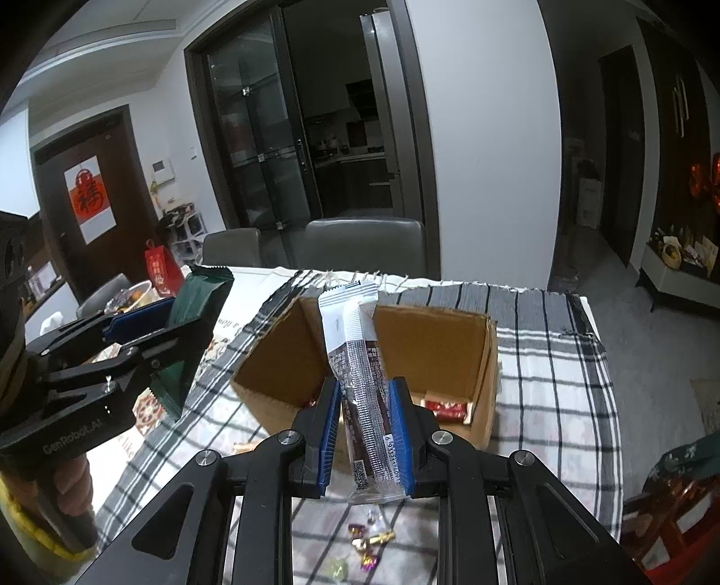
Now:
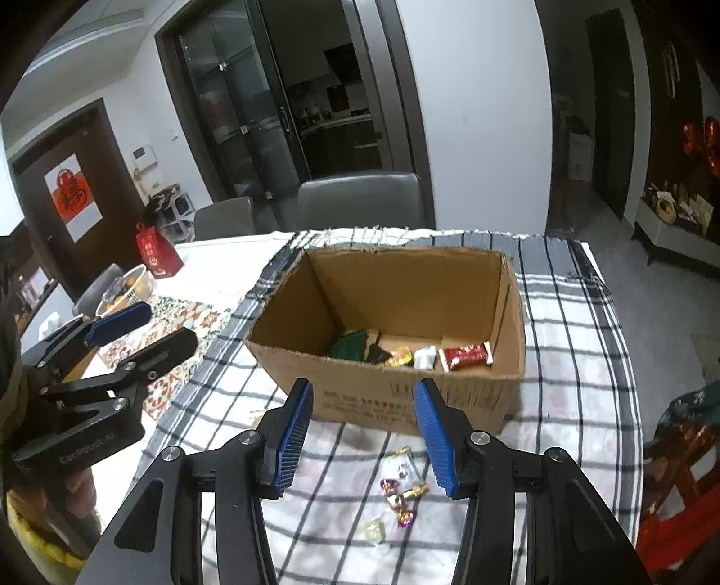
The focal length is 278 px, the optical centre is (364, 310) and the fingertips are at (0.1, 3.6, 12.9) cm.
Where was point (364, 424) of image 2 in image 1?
[341, 469]
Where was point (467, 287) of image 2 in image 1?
[452, 347]
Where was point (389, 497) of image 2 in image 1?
[355, 540]
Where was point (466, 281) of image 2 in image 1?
[451, 340]
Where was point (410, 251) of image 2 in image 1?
[398, 308]
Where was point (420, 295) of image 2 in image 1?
[406, 351]
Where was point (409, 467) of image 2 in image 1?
[378, 515]
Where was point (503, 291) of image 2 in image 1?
[485, 353]
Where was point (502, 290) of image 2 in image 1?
[485, 352]
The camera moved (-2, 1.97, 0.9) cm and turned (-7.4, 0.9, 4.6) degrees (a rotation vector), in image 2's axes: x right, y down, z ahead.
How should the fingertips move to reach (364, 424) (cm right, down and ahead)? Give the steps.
Same point in image 1: (341, 469)
Lens distortion: too large to triangulate
Estimated depth ≈ 29.8 cm
Right of the camera ≈ 0.1 cm
Down from the camera ≈ 13.0 cm
Offset = (right, down, depth) - fingertips = (0.1, 13.0, 29.8) - (0.1, 3.6, 12.9) = (0.0, 9.4, 16.9) cm
Would closing now pinch that exact spot? no
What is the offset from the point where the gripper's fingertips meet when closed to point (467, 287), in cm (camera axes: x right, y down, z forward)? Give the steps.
Same point in image 1: (452, 347)
Lens distortion: too large to triangulate
Estimated depth ≈ 29.5 cm
Right of the camera ≈ 11.6 cm
Down from the camera ≈ -2.5 cm
Offset = (right, down, depth) - fingertips = (11.6, -2.5, 29.5) - (0.1, 3.6, 12.9) = (11.5, -6.1, 16.6) cm
Would closing now pinch that exact spot? no
